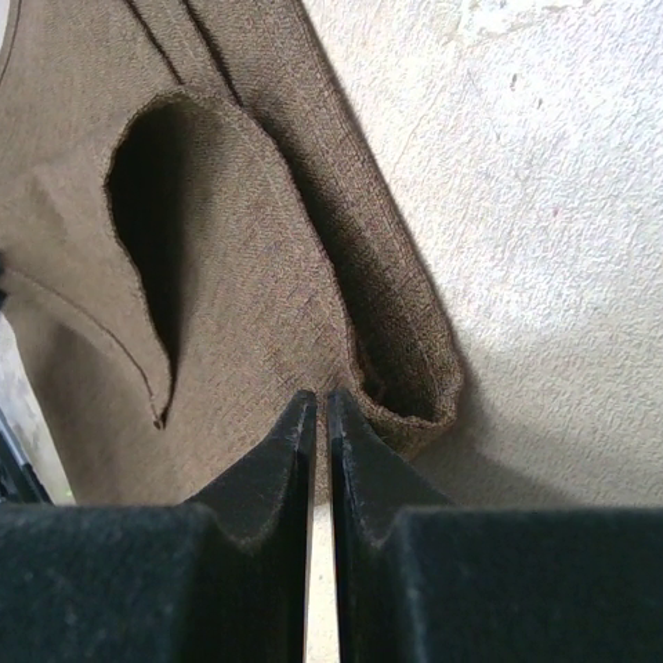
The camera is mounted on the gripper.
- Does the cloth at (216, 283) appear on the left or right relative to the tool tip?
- Left, that's it.
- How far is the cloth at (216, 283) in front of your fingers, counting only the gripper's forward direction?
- 0.044 metres from the fingertips.
